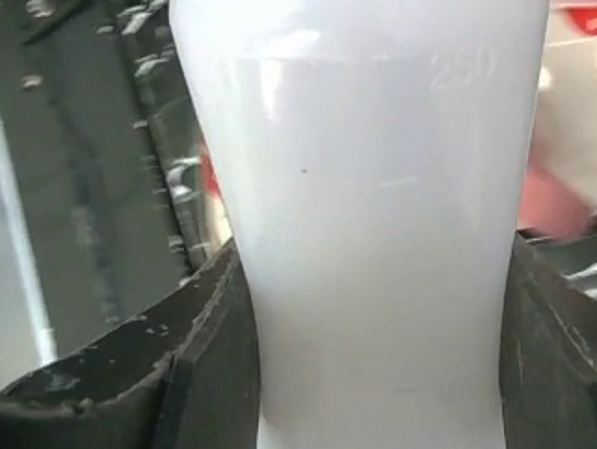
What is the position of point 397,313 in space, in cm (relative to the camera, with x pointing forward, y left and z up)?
(11.2, -1.5, -1.4)

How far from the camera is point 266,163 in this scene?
3.95 inches

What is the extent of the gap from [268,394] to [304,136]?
0.057 meters

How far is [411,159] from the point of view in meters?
0.095

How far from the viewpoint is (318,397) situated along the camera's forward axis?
0.126 metres

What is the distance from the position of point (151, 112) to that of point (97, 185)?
0.062 meters

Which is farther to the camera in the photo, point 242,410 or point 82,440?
point 242,410

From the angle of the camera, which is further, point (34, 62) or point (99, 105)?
point (34, 62)

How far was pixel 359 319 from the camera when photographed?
0.371 feet

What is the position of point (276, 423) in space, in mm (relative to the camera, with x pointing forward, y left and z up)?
(136, 4, -35)

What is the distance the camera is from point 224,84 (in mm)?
97

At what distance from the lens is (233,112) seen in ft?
0.322

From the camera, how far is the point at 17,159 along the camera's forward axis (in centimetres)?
55.3

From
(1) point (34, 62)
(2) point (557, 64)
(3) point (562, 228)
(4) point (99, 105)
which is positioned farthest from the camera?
(1) point (34, 62)

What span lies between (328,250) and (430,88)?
2.9cm

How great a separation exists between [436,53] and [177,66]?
0.421 meters

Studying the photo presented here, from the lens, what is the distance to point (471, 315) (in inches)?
4.64

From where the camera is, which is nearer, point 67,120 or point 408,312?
point 408,312

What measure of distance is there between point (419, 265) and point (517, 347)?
2.1 cm

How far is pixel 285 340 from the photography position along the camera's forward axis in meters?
0.122

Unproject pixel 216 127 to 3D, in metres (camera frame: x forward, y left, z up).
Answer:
(0.104, 0.011, 0.014)

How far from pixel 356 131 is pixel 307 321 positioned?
0.036 meters

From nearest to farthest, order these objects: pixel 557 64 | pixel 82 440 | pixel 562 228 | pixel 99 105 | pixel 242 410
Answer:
pixel 82 440, pixel 242 410, pixel 562 228, pixel 557 64, pixel 99 105
